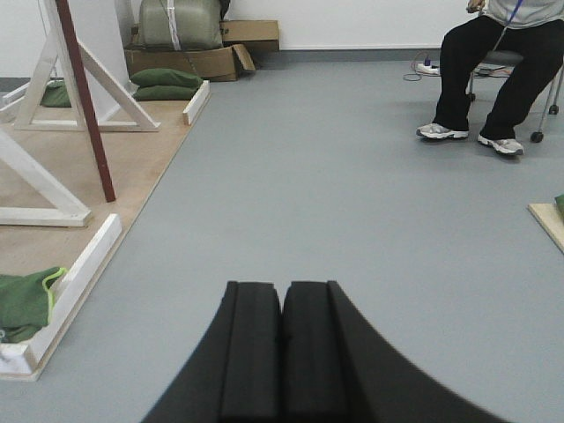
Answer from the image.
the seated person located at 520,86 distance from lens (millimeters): 2094
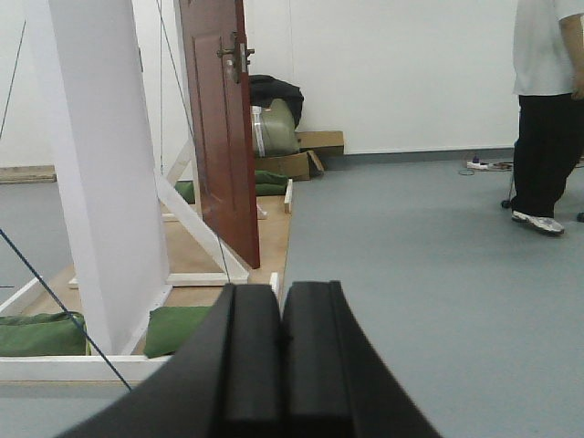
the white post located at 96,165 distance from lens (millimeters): 1470
